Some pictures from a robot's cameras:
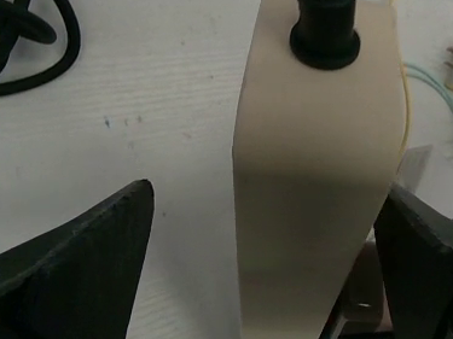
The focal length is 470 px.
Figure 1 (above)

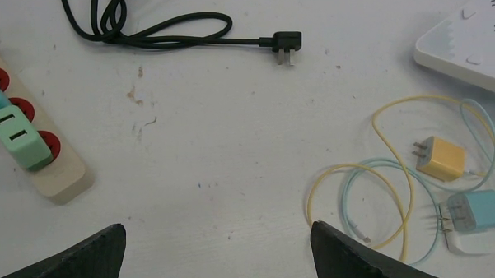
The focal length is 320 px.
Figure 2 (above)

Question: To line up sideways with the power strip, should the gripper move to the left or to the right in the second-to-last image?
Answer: Right

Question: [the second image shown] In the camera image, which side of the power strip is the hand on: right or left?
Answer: Left

